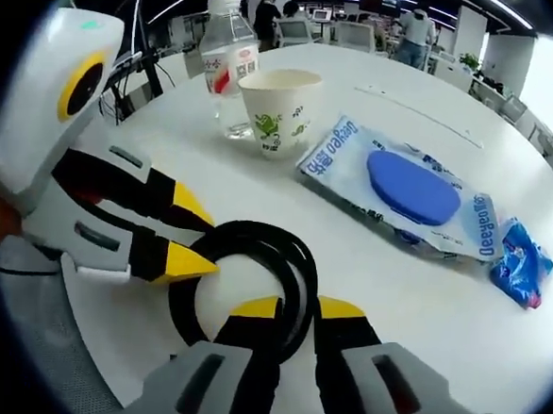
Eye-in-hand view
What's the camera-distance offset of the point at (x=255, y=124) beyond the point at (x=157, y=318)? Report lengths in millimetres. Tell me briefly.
57mm more distance.
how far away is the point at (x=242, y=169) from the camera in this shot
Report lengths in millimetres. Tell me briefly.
198mm or so.
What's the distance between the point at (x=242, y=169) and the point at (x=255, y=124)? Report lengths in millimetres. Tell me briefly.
Straight line: 47mm.
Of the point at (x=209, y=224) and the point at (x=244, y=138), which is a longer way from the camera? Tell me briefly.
Looks like the point at (x=244, y=138).
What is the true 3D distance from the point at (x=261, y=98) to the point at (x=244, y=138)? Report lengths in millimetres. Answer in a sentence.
It comes to 94mm.
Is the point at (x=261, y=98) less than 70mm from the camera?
No.
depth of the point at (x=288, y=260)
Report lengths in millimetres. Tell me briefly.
137mm.
